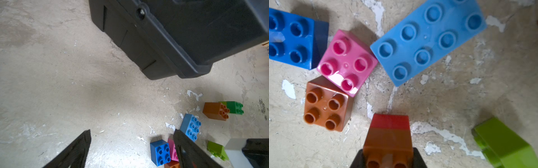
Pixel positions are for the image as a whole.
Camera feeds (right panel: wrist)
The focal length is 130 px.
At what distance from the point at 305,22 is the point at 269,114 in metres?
0.10

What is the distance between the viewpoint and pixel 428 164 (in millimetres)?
136

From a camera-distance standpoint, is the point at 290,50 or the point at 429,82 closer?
the point at 290,50

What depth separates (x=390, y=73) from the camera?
0.09m

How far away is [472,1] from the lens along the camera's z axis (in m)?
0.08

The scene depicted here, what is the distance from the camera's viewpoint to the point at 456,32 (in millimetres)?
81

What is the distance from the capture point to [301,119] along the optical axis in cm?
11.5

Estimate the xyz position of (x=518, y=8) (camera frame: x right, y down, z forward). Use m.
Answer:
(0.076, -0.047, 0.098)

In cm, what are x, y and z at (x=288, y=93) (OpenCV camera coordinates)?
(-10.5, 0.8, 10.6)

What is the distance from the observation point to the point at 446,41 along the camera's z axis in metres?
0.08

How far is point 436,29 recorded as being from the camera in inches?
3.16

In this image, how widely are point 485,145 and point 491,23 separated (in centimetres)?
8.7

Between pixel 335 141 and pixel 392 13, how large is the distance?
122 mm

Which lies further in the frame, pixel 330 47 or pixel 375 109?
pixel 375 109

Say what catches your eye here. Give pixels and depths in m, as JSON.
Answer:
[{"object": "red brick", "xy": [390, 121], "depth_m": 0.108}, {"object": "tipped lime brick", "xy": [508, 153], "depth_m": 0.095}, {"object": "long light-blue brick", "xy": [428, 30], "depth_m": 0.080}, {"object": "pink brick", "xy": [346, 60], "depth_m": 0.082}, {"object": "blue brick", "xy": [291, 36], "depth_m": 0.075}, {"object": "orange-brown brick", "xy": [326, 107], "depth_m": 0.090}]

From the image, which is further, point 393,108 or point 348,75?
point 393,108

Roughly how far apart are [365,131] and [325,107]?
0.05m

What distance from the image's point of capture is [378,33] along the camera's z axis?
97 millimetres
